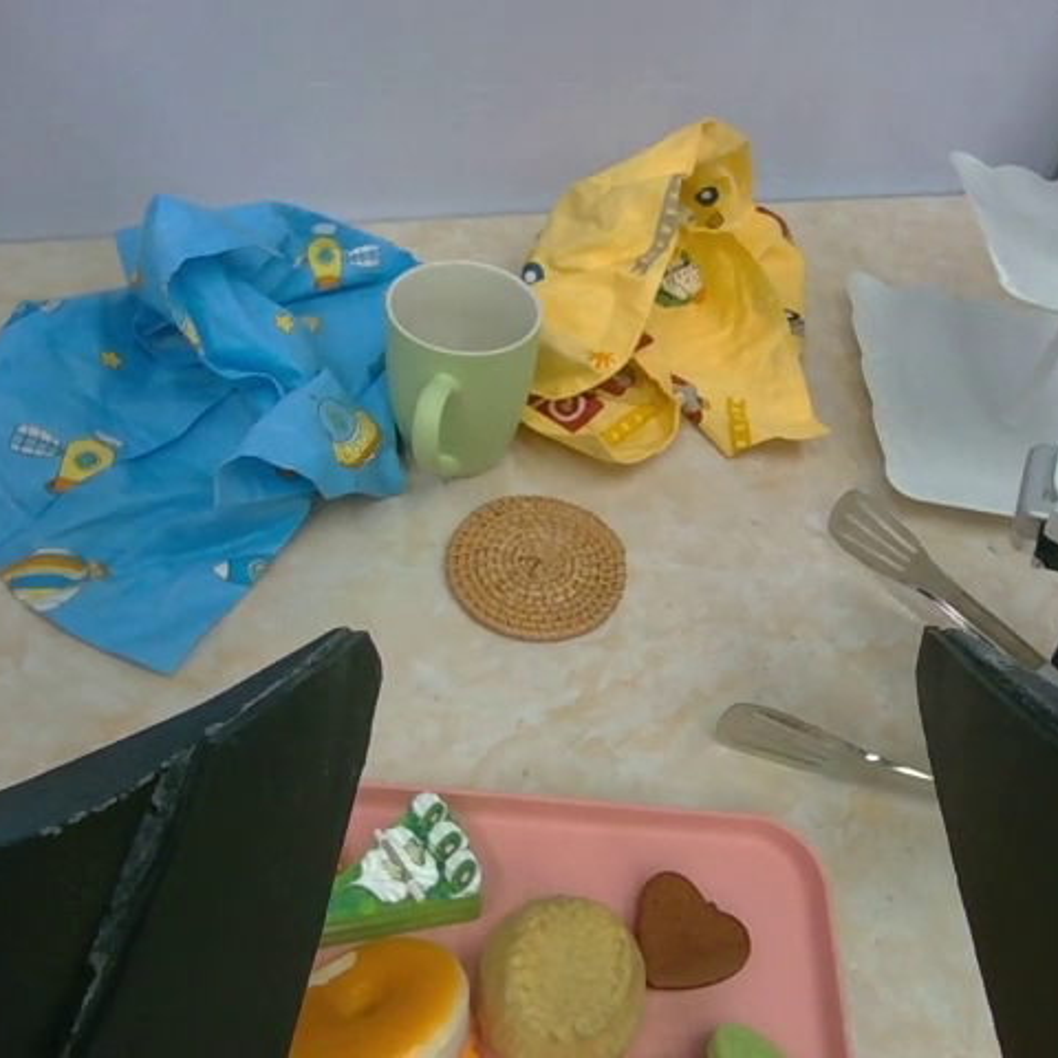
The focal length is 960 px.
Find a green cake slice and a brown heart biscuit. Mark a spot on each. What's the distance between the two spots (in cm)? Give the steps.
Green cake slice: pixel (404, 891), depth ≈ 36.0 cm
Brown heart biscuit: pixel (695, 942), depth ≈ 39.4 cm
Difference in the image plane ≈ 11.7 cm
Depth difference = 39.4 - 36.0 = 3.4 cm
Total distance = √(difference in the image plane² + depth difference²) = √(11.7² + 3.4²) = 12.2 cm
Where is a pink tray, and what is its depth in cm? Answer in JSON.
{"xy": [560, 847], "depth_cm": 42.0}
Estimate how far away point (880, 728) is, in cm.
49.8
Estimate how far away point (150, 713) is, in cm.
42.7
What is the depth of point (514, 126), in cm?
72.9
